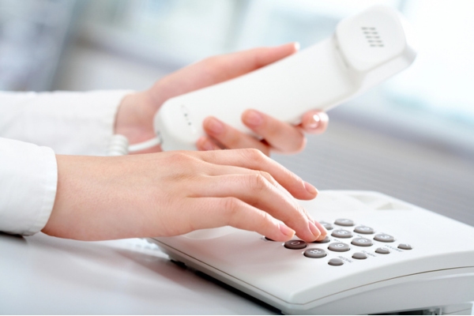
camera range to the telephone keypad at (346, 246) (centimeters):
48.8
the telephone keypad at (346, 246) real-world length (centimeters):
9.0
